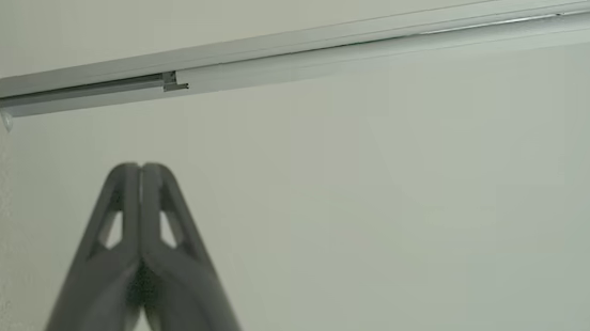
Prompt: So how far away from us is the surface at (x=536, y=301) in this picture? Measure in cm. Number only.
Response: 96.5

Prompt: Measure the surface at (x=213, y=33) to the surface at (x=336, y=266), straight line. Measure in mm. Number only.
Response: 427

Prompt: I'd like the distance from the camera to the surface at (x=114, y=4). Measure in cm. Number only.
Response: 63.3

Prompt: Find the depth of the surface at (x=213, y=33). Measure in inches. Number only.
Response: 26.6

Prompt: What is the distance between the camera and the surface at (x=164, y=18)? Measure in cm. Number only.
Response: 65.4

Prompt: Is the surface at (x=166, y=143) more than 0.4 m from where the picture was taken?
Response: yes

